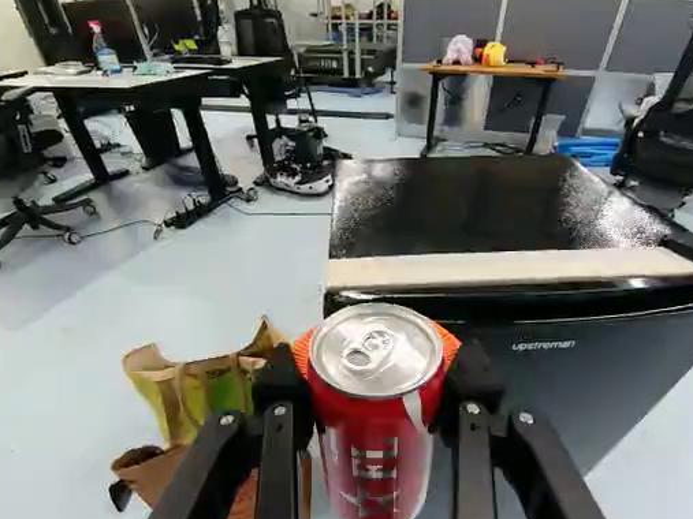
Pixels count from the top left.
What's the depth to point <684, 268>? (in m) About 0.335 m
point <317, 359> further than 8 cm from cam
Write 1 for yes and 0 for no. 1
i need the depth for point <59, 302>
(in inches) About 62.8 in
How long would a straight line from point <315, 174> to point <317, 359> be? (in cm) About 235.2 cm
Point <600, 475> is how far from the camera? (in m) About 0.824 m
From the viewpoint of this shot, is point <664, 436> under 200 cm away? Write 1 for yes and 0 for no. 1
